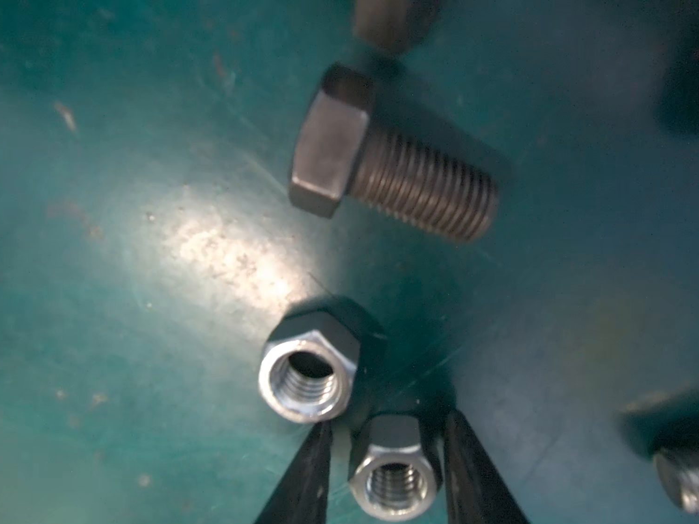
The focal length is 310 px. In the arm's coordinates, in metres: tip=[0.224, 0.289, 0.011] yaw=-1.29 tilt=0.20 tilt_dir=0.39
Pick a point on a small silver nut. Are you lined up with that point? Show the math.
Small silver nut: pixel (394, 477)
Going straight down, the gripper lands at: (390, 453)
Gap right in the picture ≈ 0.001 m
Gap up in the picture ≈ -0.003 m
Picture right, in the arm's axes = (cos(yaw), sin(yaw)) = (cos(-1.29), sin(-1.29)) = (0.277, -0.961)
Picture up, in the arm's axes = (-sin(yaw), cos(yaw)) = (0.961, 0.277)
Move = gap right · picture right + gap up · picture up = 0.001 · (0.277, -0.961) + (-0.003) · (0.961, 0.277) = (-0.003, -0.002) m
New position = tip + move = (0.224, 0.289) + (-0.003, -0.002) = (0.221, 0.287) m
Length of the move = √((-0.003)² + (-0.002)²) = 0.004 m
Lined up (within 0.02 m)? 0.004 < 0.02, so yes
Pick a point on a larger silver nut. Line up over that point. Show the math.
Larger silver nut: pixel (304, 376)
Going straight down, the gripper lands at: (390, 453)
Gap right in the picture ≈ -0.024 m
Gap up in the picture ≈ 0.025 m
Picture right, in the arm's axes = (cos(yaw), sin(yaw)) = (cos(-1.29), sin(-1.29)) = (0.277, -0.961)
Picture up, in the arm's axes = (-sin(yaw), cos(yaw)) = (0.961, 0.277)
Move = gap right · picture right + gap up · picture up = -0.024 · (0.277, -0.961) + 0.025 · (0.961, 0.277) = (0.017, 0.030) m
New position = tip + move = (0.224, 0.289) + (0.017, 0.030) = (0.241, 0.319) m
Length of the move = √(0.017² + 0.030²) = 0.034 m
Lined up already (within 0.02 m)? 0.034 ≥ 0.02, so no
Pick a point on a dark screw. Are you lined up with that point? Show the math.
Dark screw: pixel (384, 165)
Going straight down, the gripper lands at: (390, 453)
Gap right in the picture ≈ -0.003 m
Gap up in the picture ≈ 0.077 m
Picture right, in the arm's axes = (cos(yaw), sin(yaw)) = (cos(-1.29), sin(-1.29)) = (0.277, -0.961)
Picture up, in the arm's axes = (-sin(yaw), cos(yaw)) = (0.961, 0.277)
Move = gap right · picture right + gap up · picture up = -0.003 · (0.277, -0.961) + 0.077 · (0.961, 0.277) = (0.073, 0.024) m
New position = tip + move = (0.224, 0.289) + (0.073, 0.024) = (0.297, 0.313) m
Length of the move = √(0.073² + 0.024²) = 0.077 m
Lined up (within 0.02 m)? 0.077 ≥ 0.02, so no
